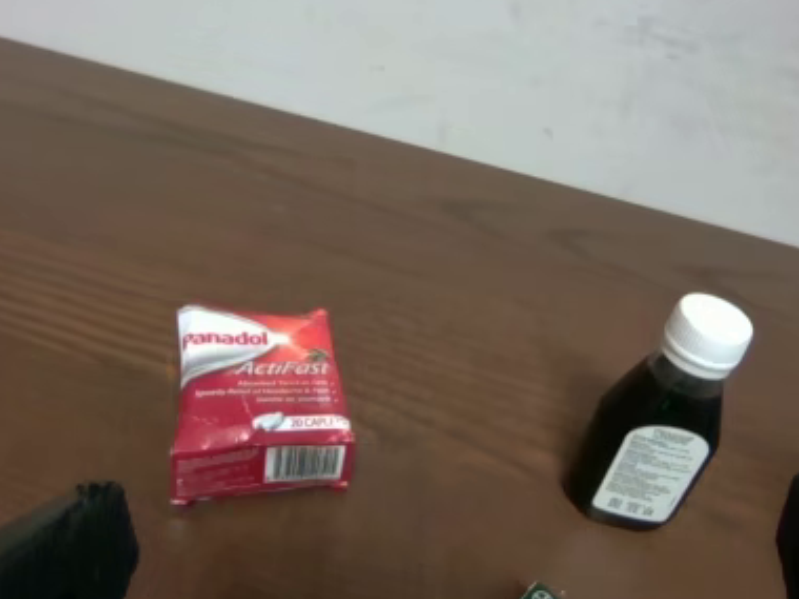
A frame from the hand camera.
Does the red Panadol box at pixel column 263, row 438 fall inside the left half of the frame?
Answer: Yes.
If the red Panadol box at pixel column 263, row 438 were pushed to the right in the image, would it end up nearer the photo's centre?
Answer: Yes.
